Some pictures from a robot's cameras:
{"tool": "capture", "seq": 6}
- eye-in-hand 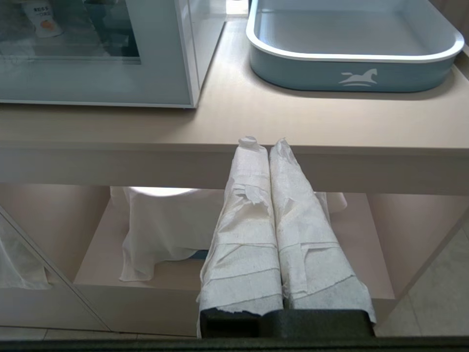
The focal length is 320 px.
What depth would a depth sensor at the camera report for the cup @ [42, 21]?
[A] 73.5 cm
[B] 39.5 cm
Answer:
B
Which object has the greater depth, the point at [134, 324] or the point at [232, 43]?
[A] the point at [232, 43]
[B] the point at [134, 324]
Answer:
B
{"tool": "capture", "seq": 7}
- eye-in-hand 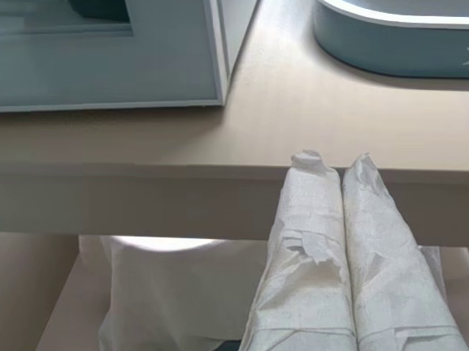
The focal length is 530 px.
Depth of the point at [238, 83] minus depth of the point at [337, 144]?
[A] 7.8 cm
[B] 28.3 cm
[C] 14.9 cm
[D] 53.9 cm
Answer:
A
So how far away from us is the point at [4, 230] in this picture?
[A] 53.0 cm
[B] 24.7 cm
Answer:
A
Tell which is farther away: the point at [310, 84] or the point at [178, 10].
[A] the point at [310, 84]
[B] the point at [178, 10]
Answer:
A
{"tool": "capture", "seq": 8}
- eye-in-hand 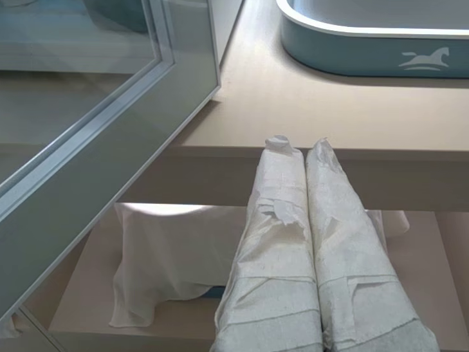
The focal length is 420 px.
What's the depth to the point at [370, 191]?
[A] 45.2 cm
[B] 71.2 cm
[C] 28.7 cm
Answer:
A
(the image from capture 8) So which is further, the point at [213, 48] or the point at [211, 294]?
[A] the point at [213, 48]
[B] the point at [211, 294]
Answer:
B
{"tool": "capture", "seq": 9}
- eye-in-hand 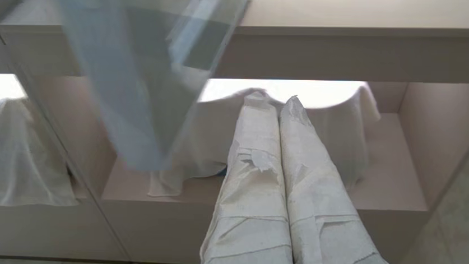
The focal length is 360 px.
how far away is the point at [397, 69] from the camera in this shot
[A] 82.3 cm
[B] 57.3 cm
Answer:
B
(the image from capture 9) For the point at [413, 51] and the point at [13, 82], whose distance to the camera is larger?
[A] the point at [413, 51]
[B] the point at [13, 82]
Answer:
B
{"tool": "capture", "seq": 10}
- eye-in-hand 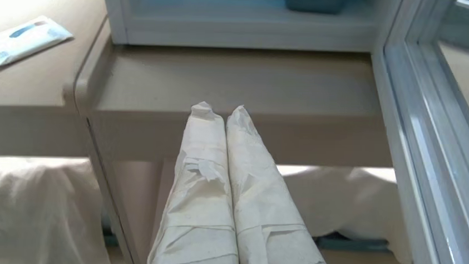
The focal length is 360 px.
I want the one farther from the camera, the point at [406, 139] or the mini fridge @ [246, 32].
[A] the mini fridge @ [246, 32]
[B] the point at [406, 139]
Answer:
A
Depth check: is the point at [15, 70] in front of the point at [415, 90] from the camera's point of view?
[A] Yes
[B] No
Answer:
B
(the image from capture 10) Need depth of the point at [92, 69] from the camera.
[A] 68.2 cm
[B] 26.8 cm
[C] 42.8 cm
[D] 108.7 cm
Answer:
C
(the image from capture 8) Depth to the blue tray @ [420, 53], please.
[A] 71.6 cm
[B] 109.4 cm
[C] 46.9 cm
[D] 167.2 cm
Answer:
C
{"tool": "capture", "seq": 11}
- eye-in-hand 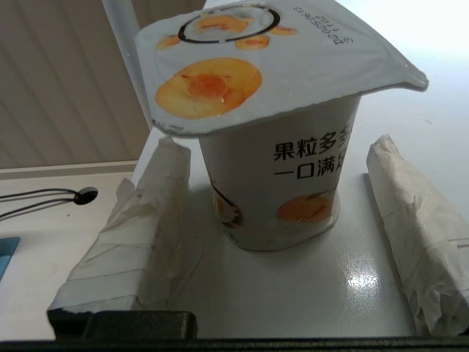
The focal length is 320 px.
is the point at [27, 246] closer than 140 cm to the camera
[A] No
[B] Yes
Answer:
B
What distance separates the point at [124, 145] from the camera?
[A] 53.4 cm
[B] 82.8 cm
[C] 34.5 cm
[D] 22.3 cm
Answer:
B
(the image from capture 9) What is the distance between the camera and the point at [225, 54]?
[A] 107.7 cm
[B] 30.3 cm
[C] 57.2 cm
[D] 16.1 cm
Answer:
C
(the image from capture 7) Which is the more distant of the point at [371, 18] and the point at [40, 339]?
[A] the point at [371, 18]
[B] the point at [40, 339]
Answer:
B
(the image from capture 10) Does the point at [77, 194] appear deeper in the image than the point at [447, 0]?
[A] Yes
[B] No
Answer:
A
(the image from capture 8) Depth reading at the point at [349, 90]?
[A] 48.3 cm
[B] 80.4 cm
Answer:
A
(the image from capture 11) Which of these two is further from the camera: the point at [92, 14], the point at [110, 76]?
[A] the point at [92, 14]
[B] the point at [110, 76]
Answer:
B
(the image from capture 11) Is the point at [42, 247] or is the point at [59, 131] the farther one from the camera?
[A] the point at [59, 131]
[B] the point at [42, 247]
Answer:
A
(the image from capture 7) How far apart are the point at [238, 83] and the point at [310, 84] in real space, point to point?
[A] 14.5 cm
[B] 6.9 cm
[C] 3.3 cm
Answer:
B
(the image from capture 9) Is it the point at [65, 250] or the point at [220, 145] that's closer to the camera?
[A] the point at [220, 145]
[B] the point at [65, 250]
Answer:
A
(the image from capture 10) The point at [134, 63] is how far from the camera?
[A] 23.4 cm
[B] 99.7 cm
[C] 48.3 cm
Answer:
C
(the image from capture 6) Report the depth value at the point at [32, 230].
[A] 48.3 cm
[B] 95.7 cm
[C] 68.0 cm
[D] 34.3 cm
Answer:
C
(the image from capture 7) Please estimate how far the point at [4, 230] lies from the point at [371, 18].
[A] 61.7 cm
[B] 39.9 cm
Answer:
B
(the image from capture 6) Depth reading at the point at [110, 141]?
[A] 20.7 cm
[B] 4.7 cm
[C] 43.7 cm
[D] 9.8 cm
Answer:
C
